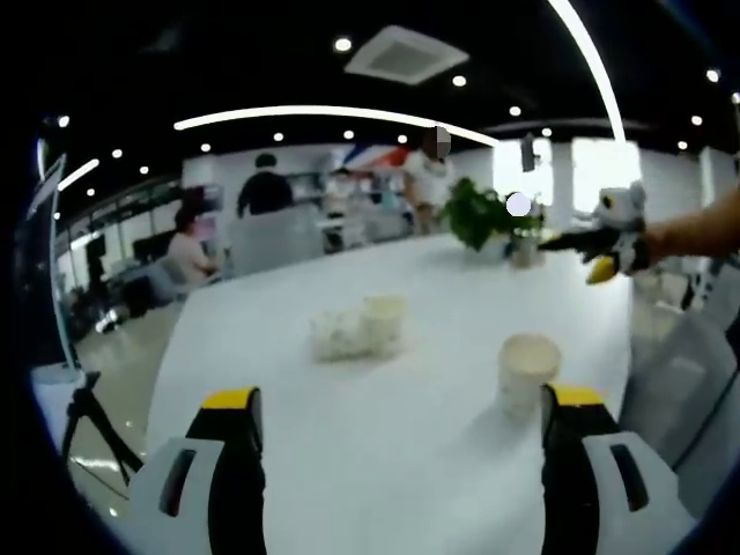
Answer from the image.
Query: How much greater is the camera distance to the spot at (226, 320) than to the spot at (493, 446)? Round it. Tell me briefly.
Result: Depth difference is 13 inches.
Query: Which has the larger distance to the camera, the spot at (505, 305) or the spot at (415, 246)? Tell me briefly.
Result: The spot at (415, 246).
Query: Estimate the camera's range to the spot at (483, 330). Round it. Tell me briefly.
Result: I'd say 18 inches.
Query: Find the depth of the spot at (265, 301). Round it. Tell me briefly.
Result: About 26 inches.
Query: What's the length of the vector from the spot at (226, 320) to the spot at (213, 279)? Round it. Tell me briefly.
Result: About 66 inches.
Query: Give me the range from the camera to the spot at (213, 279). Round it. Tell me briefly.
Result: The spot at (213, 279) sits about 69 inches away.
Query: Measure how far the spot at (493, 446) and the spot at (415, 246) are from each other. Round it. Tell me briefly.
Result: Straight line: 43 inches.
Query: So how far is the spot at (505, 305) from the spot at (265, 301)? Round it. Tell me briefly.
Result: Straight line: 26 inches.
